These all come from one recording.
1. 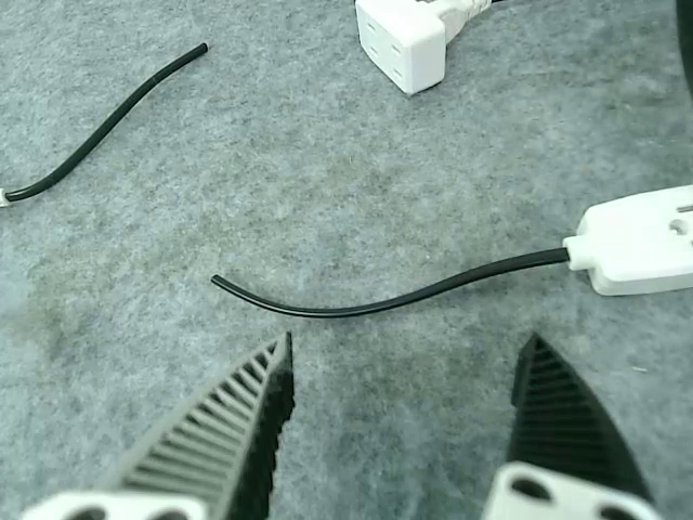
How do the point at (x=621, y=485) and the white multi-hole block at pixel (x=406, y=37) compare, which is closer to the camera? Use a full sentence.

Checking the point at (x=621, y=485) against the white multi-hole block at pixel (x=406, y=37), the one with less depth is the point at (x=621, y=485).

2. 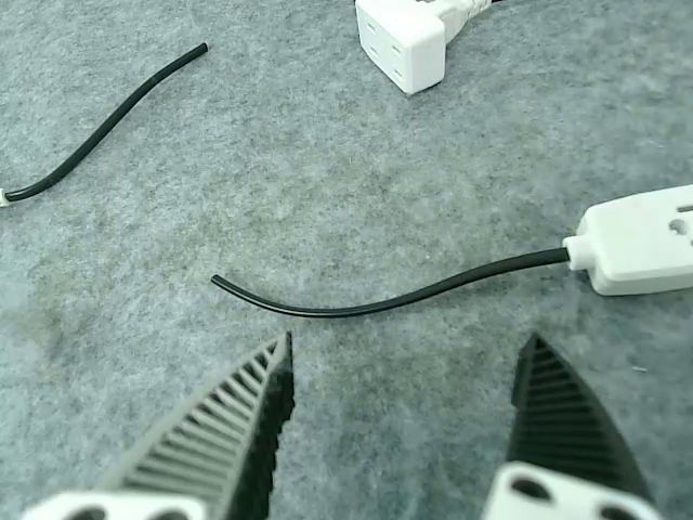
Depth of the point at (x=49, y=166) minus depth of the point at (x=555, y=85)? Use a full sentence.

The depth gap between the point at (x=555, y=85) and the farther point at (x=49, y=166) is 34mm.

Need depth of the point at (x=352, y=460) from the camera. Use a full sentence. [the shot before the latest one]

In camera coordinates, the point at (x=352, y=460) has a depth of 155mm.

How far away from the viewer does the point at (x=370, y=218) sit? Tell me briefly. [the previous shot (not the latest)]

The depth of the point at (x=370, y=218) is 195mm.

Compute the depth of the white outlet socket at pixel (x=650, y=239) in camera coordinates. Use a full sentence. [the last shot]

From the lens, the white outlet socket at pixel (x=650, y=239) is about 153mm away.

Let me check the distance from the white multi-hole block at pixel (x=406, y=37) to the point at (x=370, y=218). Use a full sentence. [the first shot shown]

The direct distance between the white multi-hole block at pixel (x=406, y=37) and the point at (x=370, y=218) works out to 76mm.

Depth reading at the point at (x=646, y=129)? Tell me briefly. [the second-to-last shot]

The point at (x=646, y=129) appears at a camera distance of 190mm.

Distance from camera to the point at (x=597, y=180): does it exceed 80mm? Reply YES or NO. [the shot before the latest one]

YES

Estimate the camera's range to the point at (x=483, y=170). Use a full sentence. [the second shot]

Seen from the camera, the point at (x=483, y=170) lies at a depth of 196mm.

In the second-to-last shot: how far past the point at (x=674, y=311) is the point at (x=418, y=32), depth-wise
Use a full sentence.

Compared with the point at (x=674, y=311), the point at (x=418, y=32) is farther from the lens by 42mm.

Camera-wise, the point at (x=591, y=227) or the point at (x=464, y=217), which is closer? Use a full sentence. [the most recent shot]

Between the point at (x=591, y=227) and the point at (x=464, y=217), the one closer to the camera is the point at (x=591, y=227).

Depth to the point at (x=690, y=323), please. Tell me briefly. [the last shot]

The camera is separated from the point at (x=690, y=323) by 155mm.

